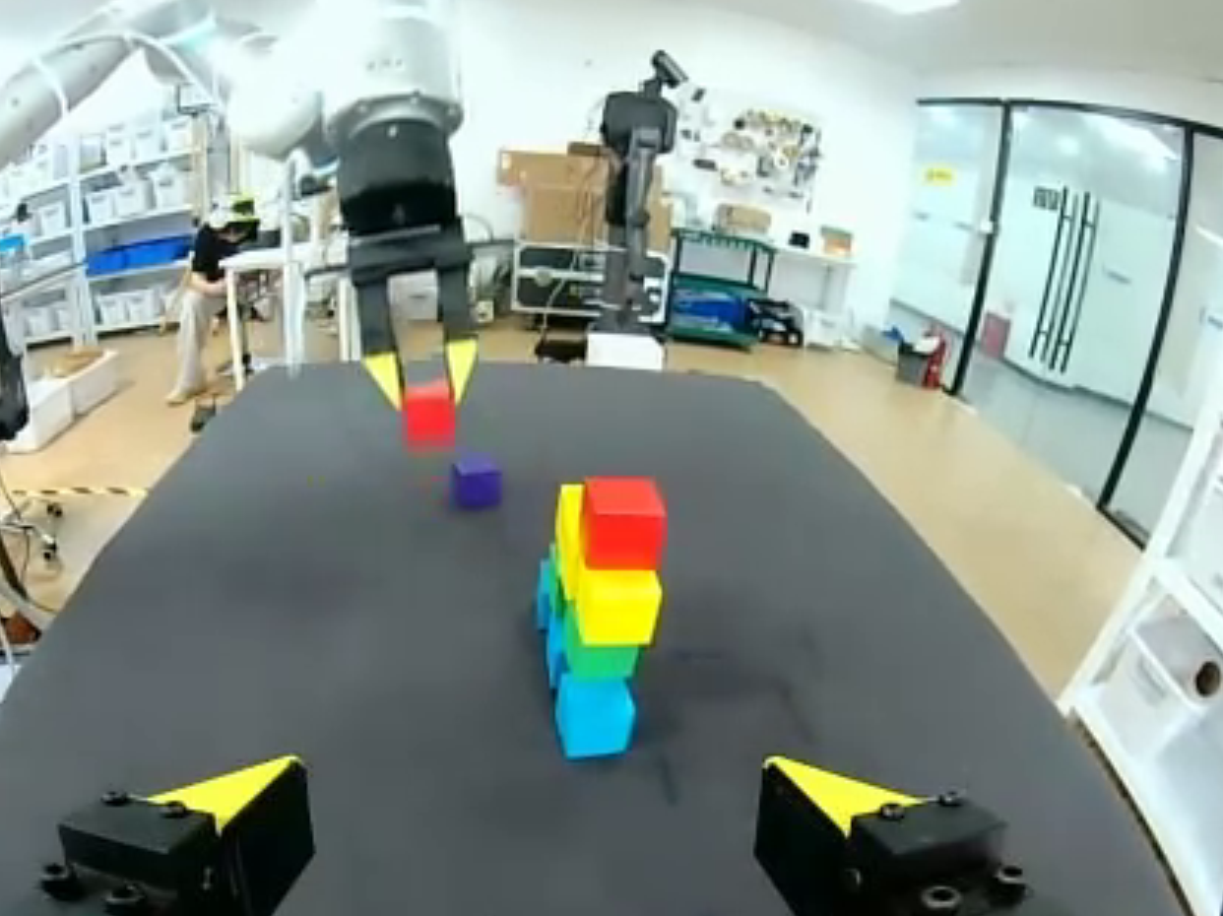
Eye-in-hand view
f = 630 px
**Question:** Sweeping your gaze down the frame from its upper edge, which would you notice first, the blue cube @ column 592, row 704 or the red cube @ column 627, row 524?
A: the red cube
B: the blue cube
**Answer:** A: the red cube

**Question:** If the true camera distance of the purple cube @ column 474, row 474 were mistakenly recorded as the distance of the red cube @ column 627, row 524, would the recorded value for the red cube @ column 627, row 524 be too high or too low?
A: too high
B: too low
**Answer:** A: too high

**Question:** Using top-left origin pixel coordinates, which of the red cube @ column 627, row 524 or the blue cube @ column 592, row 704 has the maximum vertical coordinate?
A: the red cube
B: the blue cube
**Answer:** B: the blue cube

